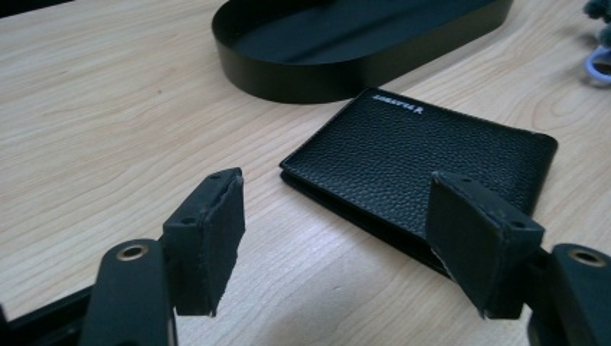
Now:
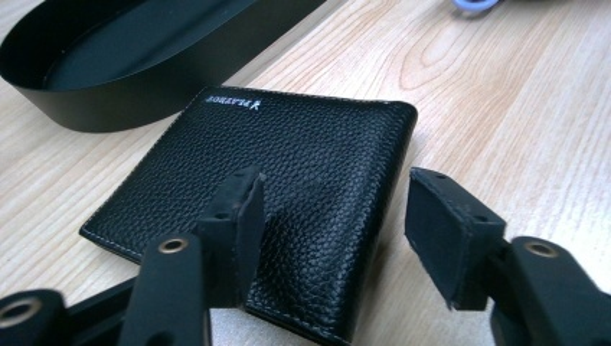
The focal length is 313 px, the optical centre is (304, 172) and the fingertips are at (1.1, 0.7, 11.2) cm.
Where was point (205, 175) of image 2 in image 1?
[383, 149]
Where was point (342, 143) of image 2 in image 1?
[496, 153]
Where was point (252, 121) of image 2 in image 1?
[417, 121]
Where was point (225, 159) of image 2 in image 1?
[399, 142]
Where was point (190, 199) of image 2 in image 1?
[374, 163]
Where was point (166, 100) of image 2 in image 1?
[328, 89]
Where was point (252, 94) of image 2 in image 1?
[413, 101]
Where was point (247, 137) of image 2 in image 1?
[414, 131]
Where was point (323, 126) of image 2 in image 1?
[480, 137]
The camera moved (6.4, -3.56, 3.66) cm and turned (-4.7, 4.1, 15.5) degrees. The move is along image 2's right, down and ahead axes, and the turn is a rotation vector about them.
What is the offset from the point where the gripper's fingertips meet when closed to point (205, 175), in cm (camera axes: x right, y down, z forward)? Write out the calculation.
Same point in image 1: (383, 149)
Lens distortion: small
Corrected for the turn = (383, 149) rotated by (4.7, -4.1, -15.5) degrees = (348, 106)
Shift in x = 348 − 205 = 143 px
Pixels from centre = 348 − 304 = 44 px
Depth = (focal length × move right − pixels from centre × move ahead) ÷ shift = (313 × 6.4 − 44 × 3.66) ÷ 143 = (2003.2 − 161.04) ÷ 143 = 1842.16 ÷ 143 = 12.9 cm
Right of the camera = (x − centre x) × depth ÷ focal length = (205 − 304) × 12.9 ÷ 313 = -4.1 cm
Down from the camera = (y − centre y) × depth ÷ focal length = (175 − 172) × 12.9 ÷ 313 = 0.1 cm
From the fingertips = (right, down, depth) − fingertips = (-4.1, 0.1, 12.9) − (1.1, 0.7, 11.2) = (-5.2, -0.6, 1.7) cm
Would closing now pinch that exact spot? no
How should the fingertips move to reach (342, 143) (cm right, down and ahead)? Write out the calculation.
Same point in image 1: (496, 153)
Lens distortion: small
Corrected for the turn = (496, 153) rotated by (4.7, -4.1, -15.5) degrees = (454, 82)
Shift in x = 454 − 342 = 112 px
Pixels from centre = 454 − 304 = 150 px
Depth = (focal length × move right − pixels from centre × move ahead) ÷ shift = (313 × 6.4 − 150 × 3.66) ÷ 112 = (2003.2 − 549) ÷ 112 = 1454.2 ÷ 112 = 13.0 cm
Right of the camera = (x − centre x) × depth ÷ focal length = (342 − 304) × 13.0 ÷ 313 = 1.6 cm
Down from the camera = (y − centre y) × depth ÷ focal length = (143 − 172) × 13.0 ÷ 313 = -1.2 cm
From the fingertips = (right, down, depth) − fingertips = (1.6, -1.2, 13.0) − (1.1, 0.7, 11.2) = (0.5, -1.9, 1.8) cm
Would closing now pinch that exact spot? no
